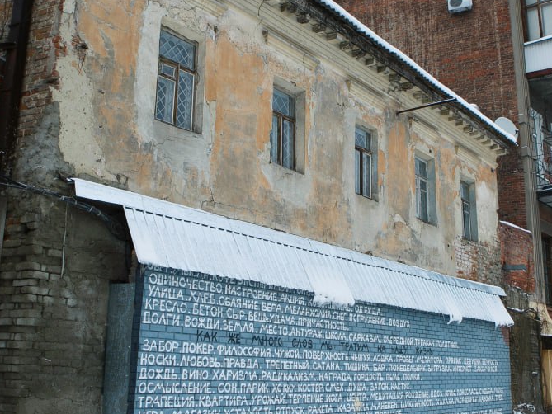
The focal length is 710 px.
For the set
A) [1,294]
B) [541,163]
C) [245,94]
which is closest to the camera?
[1,294]

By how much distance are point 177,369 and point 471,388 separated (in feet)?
26.6

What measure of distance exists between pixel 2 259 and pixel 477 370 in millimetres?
10134

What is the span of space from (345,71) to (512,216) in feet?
29.0

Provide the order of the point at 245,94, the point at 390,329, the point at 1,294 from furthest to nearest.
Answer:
the point at 390,329 → the point at 245,94 → the point at 1,294

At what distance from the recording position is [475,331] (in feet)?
47.1

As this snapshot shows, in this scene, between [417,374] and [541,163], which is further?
[541,163]

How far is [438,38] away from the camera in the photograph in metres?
20.5

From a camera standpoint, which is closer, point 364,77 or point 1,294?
point 1,294

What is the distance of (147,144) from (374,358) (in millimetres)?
5093

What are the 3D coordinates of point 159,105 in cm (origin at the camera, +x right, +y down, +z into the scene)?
(-139, -123, 865)

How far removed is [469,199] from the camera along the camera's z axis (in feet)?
52.5

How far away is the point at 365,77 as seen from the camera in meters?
12.4

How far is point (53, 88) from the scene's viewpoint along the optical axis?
7.26m

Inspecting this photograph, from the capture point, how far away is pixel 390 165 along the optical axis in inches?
512

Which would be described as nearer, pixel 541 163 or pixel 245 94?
pixel 245 94

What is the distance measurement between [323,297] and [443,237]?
5378 millimetres

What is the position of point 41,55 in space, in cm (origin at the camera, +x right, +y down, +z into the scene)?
(-239, -156, 741)

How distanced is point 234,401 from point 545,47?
15020 mm

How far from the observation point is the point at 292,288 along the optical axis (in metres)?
9.31

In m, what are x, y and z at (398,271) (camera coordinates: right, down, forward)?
(2.12, 1.11, 12.23)

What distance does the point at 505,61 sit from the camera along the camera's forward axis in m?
19.4

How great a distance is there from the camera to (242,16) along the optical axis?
9.84 m
